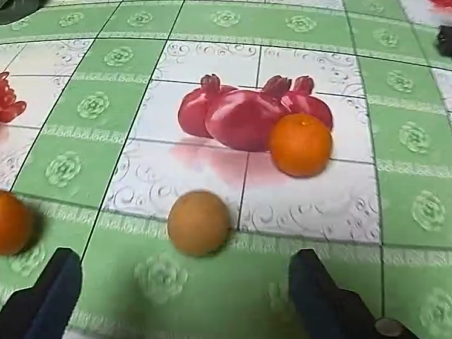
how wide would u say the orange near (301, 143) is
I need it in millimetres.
30 mm

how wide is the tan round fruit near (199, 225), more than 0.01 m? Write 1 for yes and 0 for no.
1

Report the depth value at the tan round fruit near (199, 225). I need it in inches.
5.7 in

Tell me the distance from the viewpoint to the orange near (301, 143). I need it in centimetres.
16.5 cm

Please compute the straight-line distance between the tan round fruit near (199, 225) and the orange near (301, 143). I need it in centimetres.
6.1 cm

